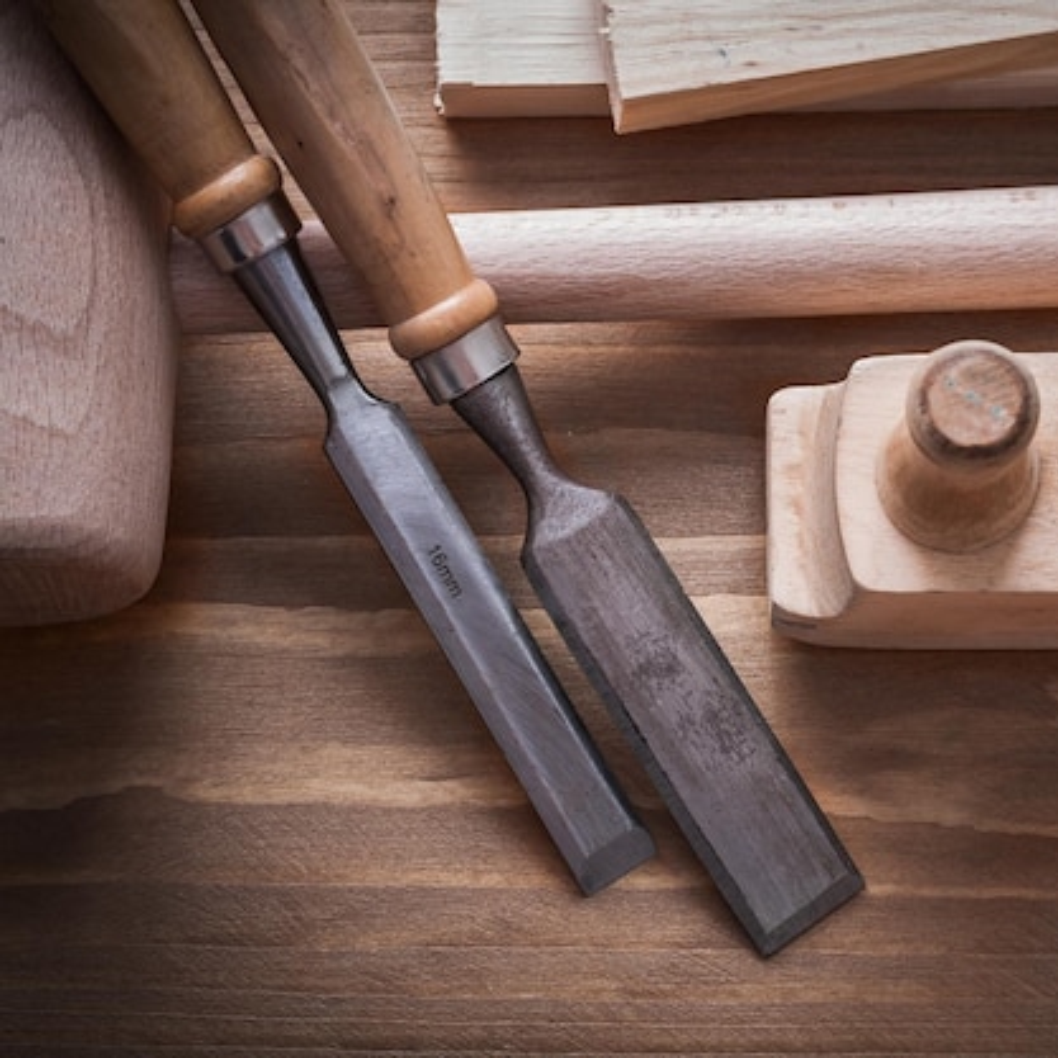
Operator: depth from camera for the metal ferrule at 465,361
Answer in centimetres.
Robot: 52.8 cm.
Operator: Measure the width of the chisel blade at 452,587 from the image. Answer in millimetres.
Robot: 17 mm.
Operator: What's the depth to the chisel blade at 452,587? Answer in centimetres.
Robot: 52.9 cm.
